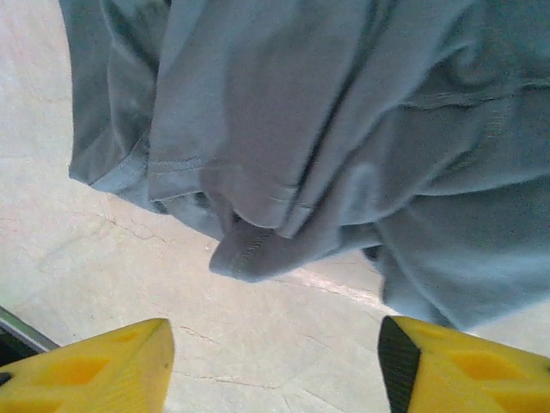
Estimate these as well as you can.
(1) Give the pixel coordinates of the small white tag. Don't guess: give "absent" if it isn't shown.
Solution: absent
(2) What's the range from the camera to point (495, 161)?
Solution: around 11.6 cm
